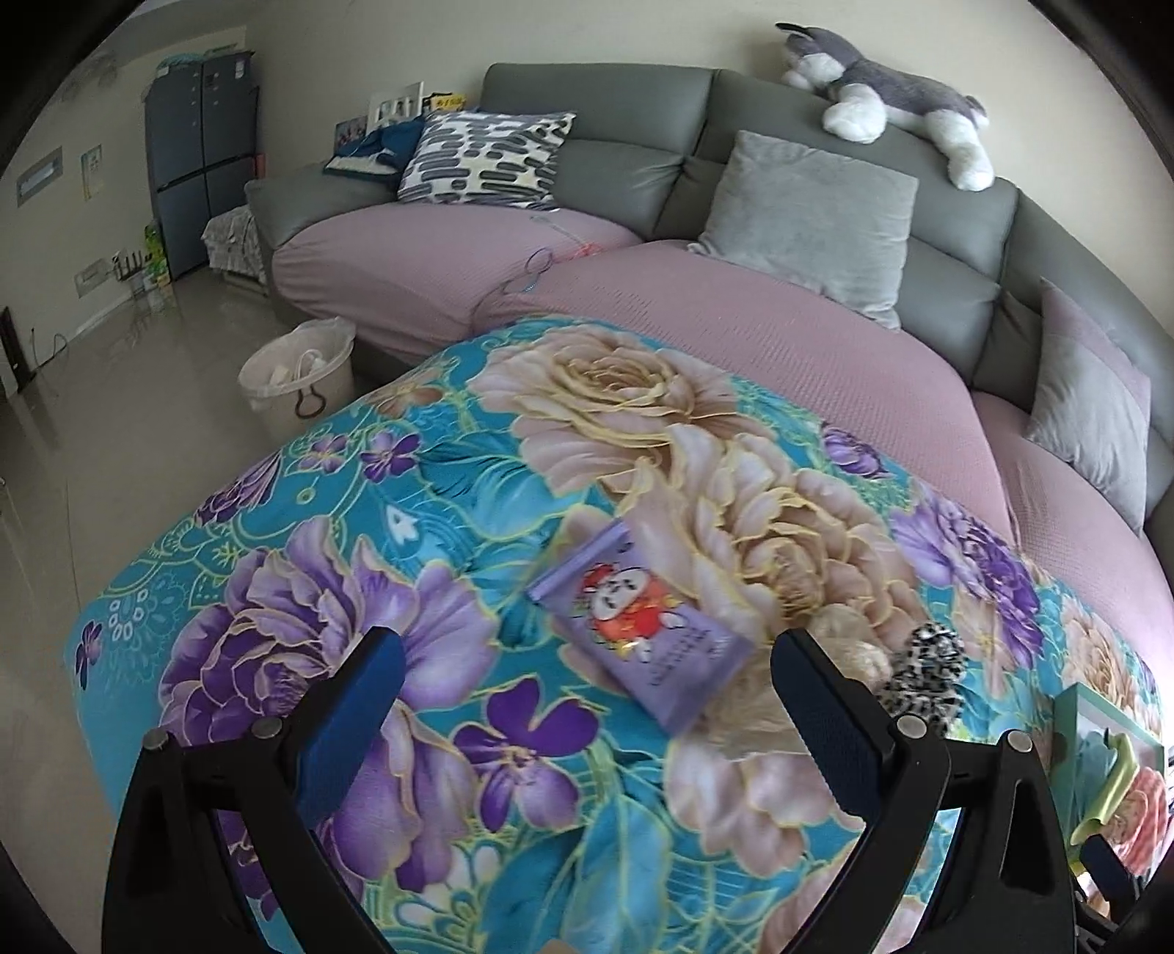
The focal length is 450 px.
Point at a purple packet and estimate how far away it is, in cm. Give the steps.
Location: (625, 617)
Opposite edges: (601, 664), (672, 590)
Size in pixels = sqrt((672 - 601)^2 + (664 - 590)^2) = 103 px
True size ≈ 5.0 cm
Depth = focal length * true size / size in pixels = 450 * 5.0 / 103 = 21.8 cm
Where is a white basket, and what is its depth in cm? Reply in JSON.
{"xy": [295, 382], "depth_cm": 63.6}
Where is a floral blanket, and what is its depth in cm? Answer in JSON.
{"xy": [519, 806], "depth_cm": 16.2}
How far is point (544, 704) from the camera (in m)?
0.196
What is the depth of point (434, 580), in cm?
23.5
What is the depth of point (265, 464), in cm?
27.5
